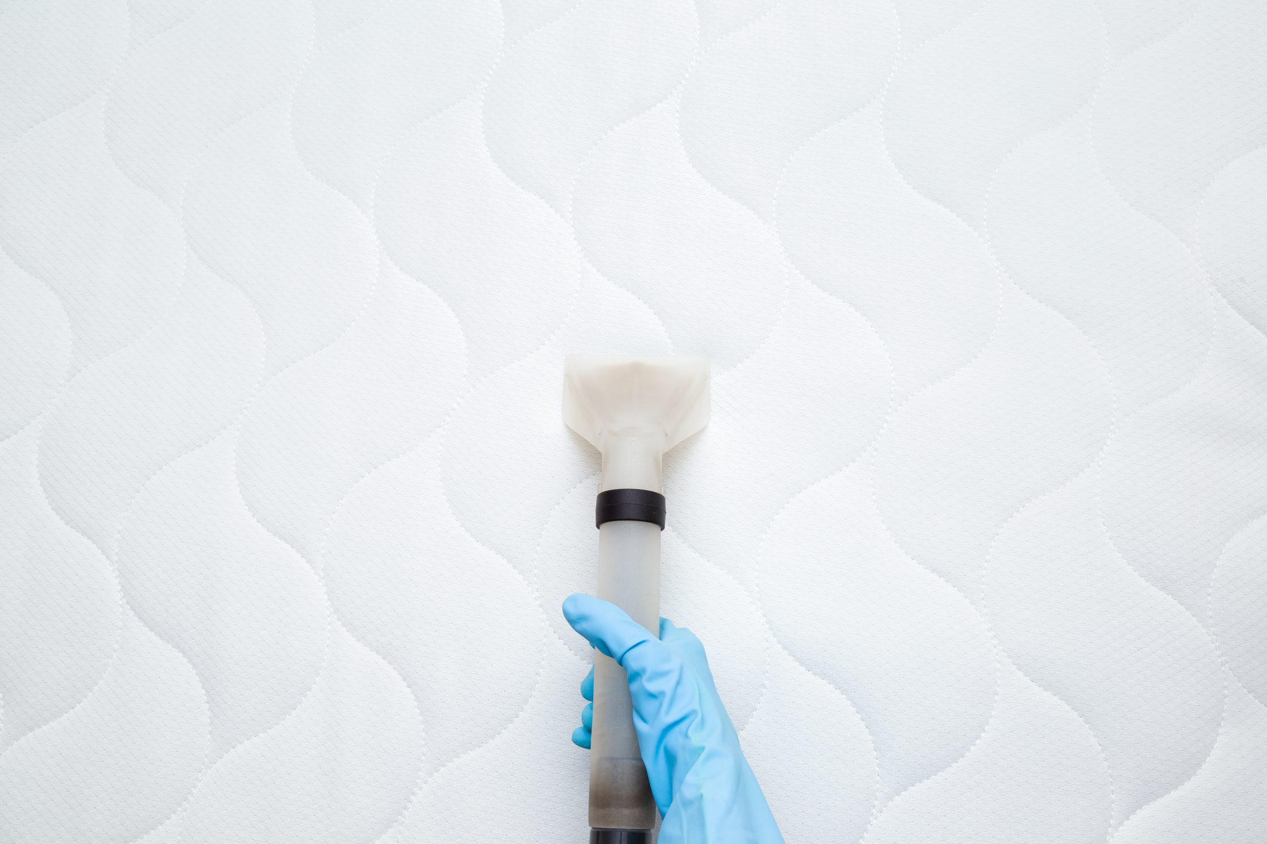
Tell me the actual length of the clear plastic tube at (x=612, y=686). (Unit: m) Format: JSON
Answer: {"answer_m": 0.176}
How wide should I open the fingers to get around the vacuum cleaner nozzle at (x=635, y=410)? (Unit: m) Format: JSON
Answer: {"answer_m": 0.092}
